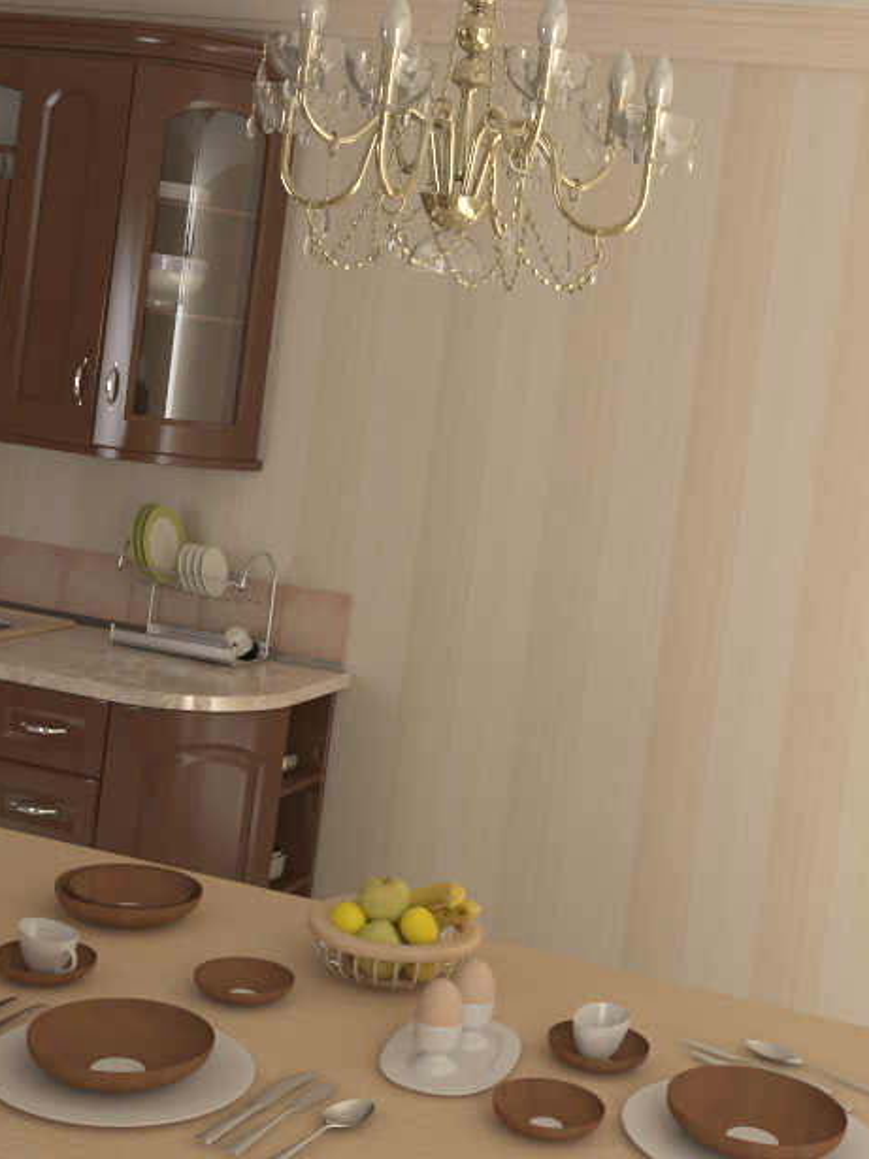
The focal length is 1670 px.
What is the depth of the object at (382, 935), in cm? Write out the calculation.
Opposite edges: (399, 932), (370, 975)
Physical size ≈ 6.8 cm
Size in pixels = √((399 − 370)² + (975 − 932)²) = 52 px
Depth = focal length × physical size ÷ size in pixels = 1670 × 6.8 ÷ 52 = 218.4 cm
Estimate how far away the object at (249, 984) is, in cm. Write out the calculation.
Opposite edges: (194, 980), (293, 980)
Physical size ≈ 12.6 cm
Size in pixels = 293 − 194 = 99 px
Depth = focal length × physical size ÷ size in pixels = 1670 × 12.6 ÷ 99 = 212.5 cm
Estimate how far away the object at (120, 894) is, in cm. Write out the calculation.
Opposite edges: (56, 894), (202, 894)
Physical size ≈ 20.7 cm
Size in pixels = 202 − 56 = 146 px
Depth = focal length × physical size ÷ size in pixels = 1670 × 20.7 ÷ 146 = 236.8 cm
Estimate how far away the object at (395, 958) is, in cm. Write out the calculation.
Opposite edges: (309, 927), (476, 949)
Physical size ≈ 23.0 cm
Size in pixels = √((476 − 309)² + (949 − 927)²) = 168 px
Depth = focal length × physical size ÷ size in pixels = 1670 × 23.0 ÷ 168 = 228.6 cm
